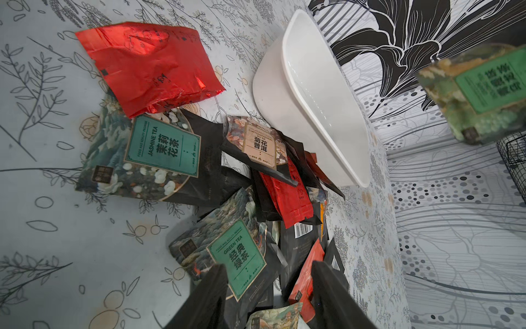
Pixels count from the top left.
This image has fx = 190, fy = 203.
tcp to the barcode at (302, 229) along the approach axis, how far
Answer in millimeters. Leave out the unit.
103
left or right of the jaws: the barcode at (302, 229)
right
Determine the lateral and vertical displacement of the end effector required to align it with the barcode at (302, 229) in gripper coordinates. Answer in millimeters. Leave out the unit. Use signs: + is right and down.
44, 75
